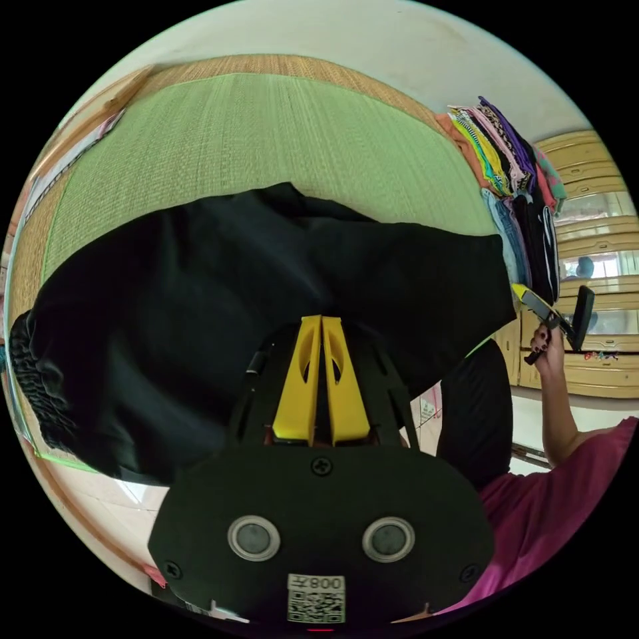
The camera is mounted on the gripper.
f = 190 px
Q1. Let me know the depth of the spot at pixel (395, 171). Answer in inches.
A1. 14.3

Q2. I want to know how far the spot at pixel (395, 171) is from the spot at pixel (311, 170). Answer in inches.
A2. 9.5

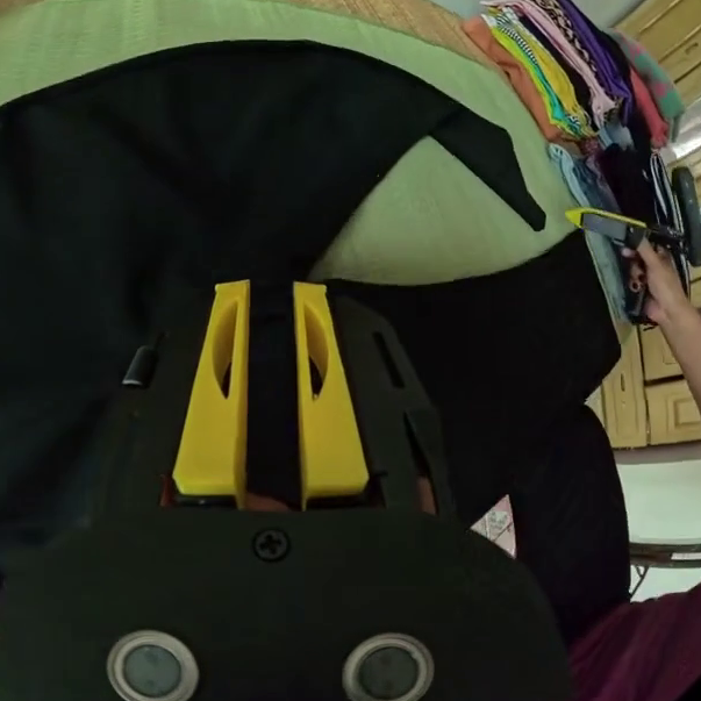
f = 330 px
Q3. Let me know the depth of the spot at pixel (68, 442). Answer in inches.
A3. 8.2

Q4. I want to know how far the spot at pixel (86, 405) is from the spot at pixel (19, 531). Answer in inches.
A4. 6.0

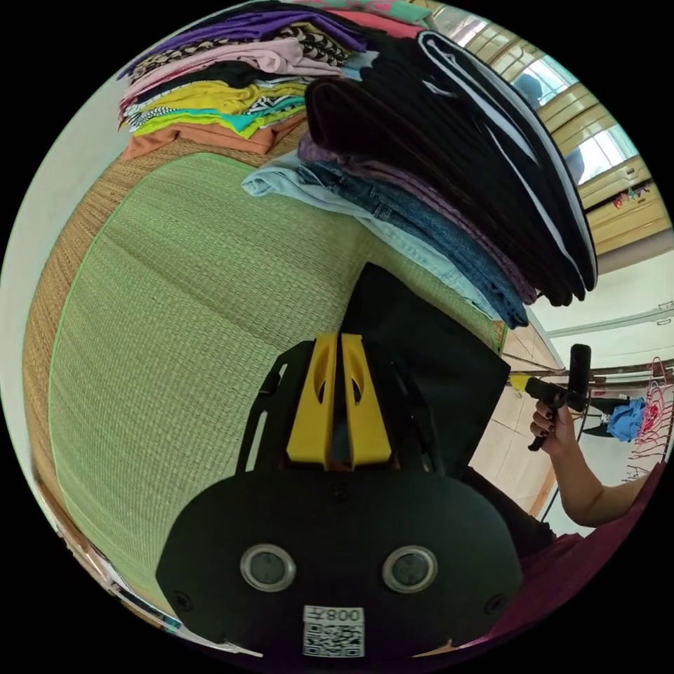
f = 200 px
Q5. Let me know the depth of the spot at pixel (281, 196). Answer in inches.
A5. 11.6

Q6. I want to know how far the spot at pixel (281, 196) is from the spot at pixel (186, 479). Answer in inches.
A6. 20.9

